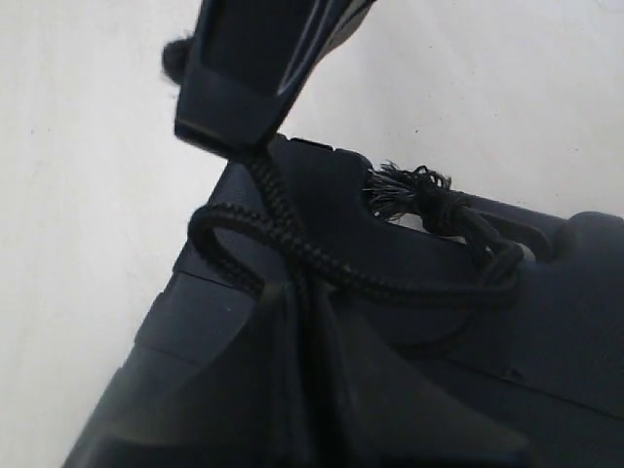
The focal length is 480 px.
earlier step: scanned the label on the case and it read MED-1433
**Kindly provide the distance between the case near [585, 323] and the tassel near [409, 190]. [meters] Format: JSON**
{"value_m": 0.105}

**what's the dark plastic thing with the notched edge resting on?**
a pale, flat surface

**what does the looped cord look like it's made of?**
braided fabric

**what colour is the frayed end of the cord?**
black

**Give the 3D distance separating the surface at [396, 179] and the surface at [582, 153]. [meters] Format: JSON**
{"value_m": 0.150}

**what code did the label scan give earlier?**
MED-1433

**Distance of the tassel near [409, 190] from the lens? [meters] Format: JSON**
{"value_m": 0.269}

